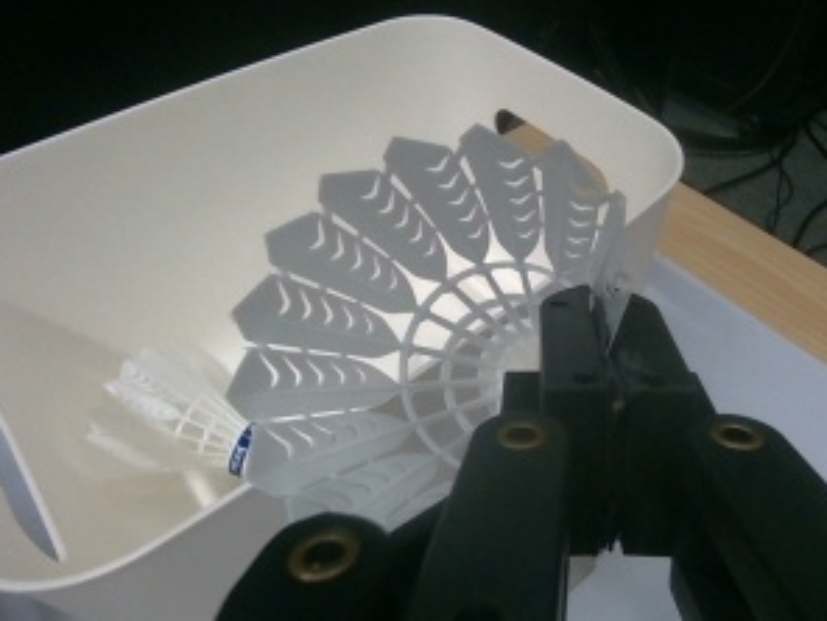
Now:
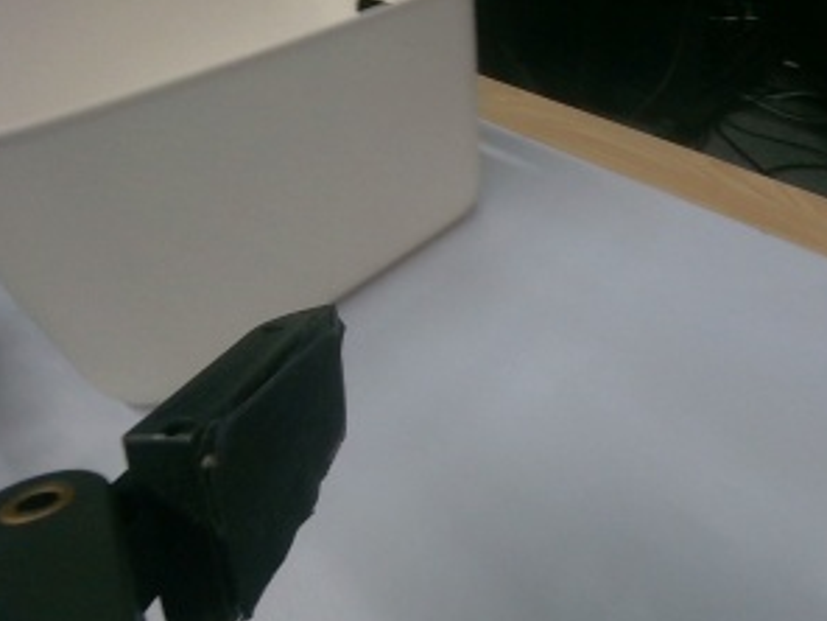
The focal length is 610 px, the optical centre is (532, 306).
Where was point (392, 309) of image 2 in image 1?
hidden
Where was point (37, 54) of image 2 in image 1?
[130, 199]
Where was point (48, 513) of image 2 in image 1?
on the gripper
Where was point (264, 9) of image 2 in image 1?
[385, 110]
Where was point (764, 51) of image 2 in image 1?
out of view
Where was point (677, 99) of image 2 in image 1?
[772, 99]
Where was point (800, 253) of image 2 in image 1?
out of view
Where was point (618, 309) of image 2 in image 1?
hidden
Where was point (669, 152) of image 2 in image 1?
[825, 284]
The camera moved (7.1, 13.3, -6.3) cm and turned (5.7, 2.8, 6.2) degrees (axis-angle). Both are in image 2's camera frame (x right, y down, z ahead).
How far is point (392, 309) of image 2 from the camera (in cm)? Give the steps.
Same point in image 1: hidden, so can't triangulate
Depth ≈ 33.8 cm
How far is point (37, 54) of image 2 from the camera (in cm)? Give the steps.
Same point in image 1: (130, 199)
Lens distortion: small
Corrected for the turn = (130, 199) rotated by (-5.7, -2.8, -6.2) degrees = (83, 305)
Shift in y = 305 − 54 = 251 px
Pixels from centre = 305 − 306 = -1 px
Depth = (focal length × move down − pixels from centre × move ahead) ÷ shift = (610 × 13.3 − (-1) × (-6.3)) ÷ 251 = (8113 − 6.3) ÷ 251 = 8106.7 ÷ 251 = 32.3 cm
